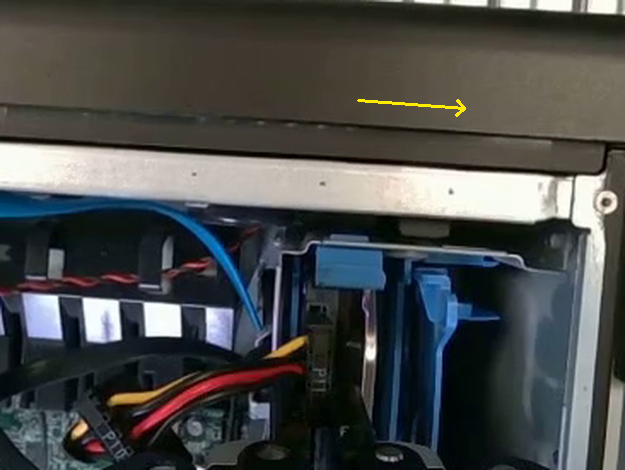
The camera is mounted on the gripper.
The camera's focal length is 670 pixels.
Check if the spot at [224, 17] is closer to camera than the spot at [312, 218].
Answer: Yes
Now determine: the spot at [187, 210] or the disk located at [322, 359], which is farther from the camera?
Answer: The spot at [187, 210]
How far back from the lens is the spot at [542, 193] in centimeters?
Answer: 15.0 centimetres
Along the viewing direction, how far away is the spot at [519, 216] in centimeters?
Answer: 15.0 centimetres
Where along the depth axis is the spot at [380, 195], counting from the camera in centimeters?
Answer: 14.9 centimetres
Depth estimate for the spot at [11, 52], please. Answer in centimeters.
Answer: 14.3 centimetres
